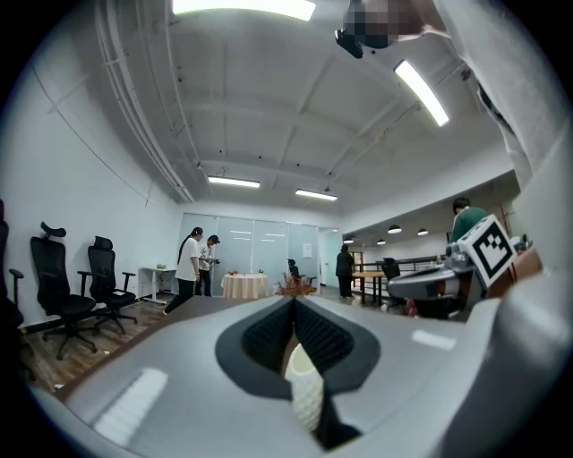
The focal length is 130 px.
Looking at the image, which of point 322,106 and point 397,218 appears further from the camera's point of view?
point 397,218

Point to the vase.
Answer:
(307, 394)

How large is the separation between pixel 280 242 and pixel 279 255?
0.38m

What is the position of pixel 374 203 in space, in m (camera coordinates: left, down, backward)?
(-2.573, -0.746, -3.651)

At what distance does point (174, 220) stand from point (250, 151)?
2.82 meters

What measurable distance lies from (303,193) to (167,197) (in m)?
3.58

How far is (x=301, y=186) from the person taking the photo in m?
4.48

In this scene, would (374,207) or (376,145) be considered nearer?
(376,145)

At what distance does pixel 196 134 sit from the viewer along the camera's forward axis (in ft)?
7.78

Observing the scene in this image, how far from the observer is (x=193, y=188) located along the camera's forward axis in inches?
142.11

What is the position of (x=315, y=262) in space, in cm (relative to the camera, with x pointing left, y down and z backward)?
(-85.3, 111.0, -424.2)

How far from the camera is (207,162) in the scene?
115.18 inches

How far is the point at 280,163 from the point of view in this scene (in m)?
3.42

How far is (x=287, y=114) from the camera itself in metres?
2.06

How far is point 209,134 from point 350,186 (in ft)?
13.76

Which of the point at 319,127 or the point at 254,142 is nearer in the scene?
the point at 319,127

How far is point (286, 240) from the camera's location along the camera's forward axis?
4152 mm

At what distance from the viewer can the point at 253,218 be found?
399.8 centimetres
